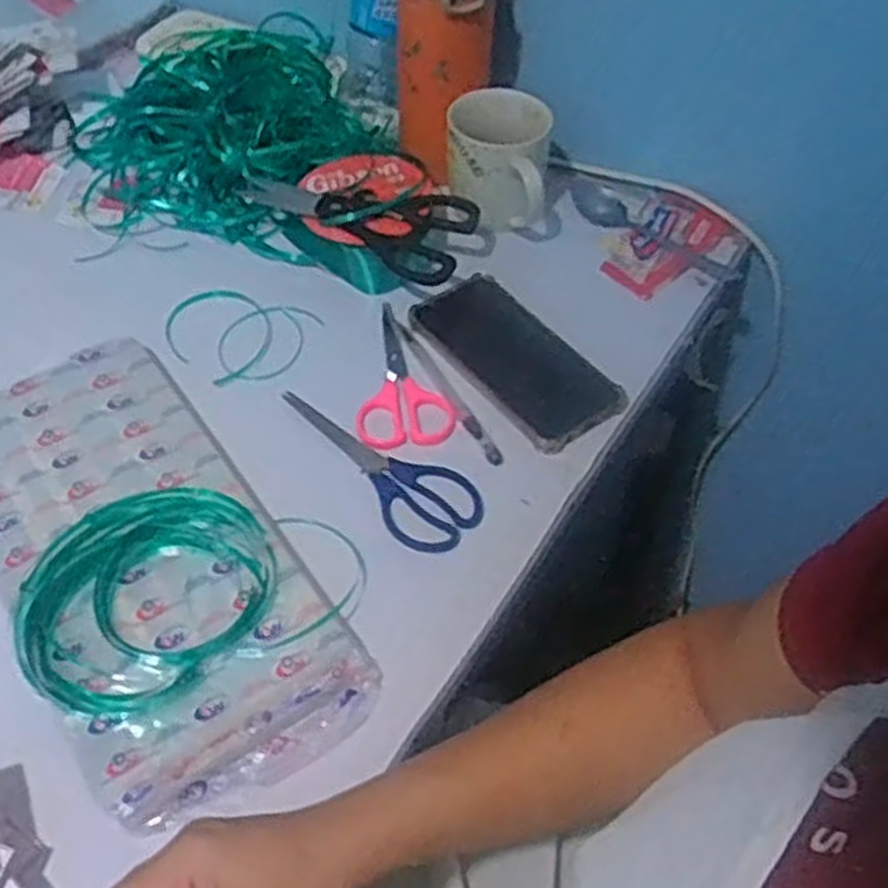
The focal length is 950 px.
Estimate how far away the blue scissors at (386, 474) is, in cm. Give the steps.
Edge pixels: (282, 399), (480, 495)
Actual size across the line of sight ≈ 15.0 cm
Apparent size = √((480 − 282)² + (495 − 399)²) = 220 px
Distance = focal length × actual size / apparent size = 950 × 15.0 / 220 = 64.8 cm
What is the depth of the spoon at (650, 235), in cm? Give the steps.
Edge pixels: (584, 180), (728, 281)
Actual size across the line of sight ≈ 14.6 cm
Apparent size = √((728 − 584)² + (281 − 180)²) = 176 px
Distance = focal length × actual size / apparent size = 950 × 14.6 / 176 = 78.8 cm
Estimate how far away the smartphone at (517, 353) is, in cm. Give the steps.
Edge pixels: (447, 290), (592, 429)
Actual size across the line of sight ≈ 14.6 cm
Apparent size = √((592 − 447)² + (429 − 290)²) = 201 px
Distance = focal length × actual size / apparent size = 950 × 14.6 / 201 = 69.0 cm
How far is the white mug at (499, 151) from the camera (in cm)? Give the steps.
Edge pixels: (499, 87), (499, 232)
Actual size across the line of sight ≈ 11.8 cm
Apparent size = 232 − 87 = 145 px
Distance = focal length × actual size / apparent size = 950 × 11.8 / 145 = 77.3 cm
